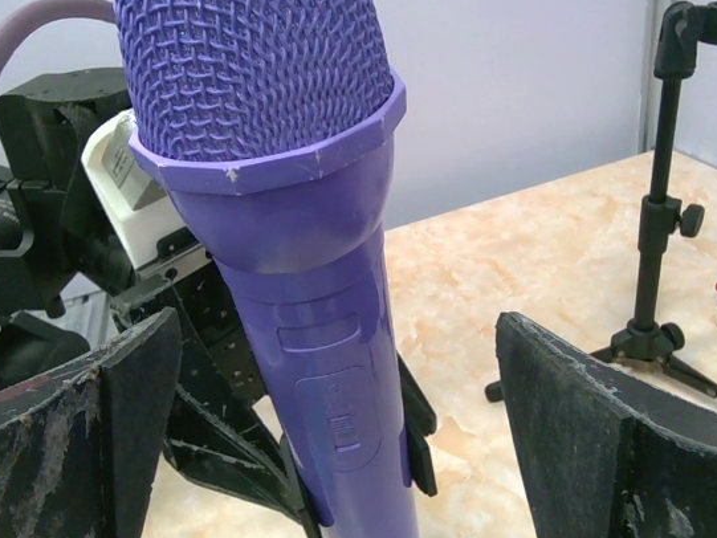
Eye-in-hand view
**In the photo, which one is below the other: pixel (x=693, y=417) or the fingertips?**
Pixel (x=693, y=417) appears below the fingertips in the photo.

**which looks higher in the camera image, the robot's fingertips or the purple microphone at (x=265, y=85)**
In the camera image, the purple microphone at (x=265, y=85) appears higher than the robot's fingertips.

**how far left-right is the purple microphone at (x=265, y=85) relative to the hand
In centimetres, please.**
1.3cm left, roughly.

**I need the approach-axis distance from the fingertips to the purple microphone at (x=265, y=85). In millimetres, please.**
Still 15mm.

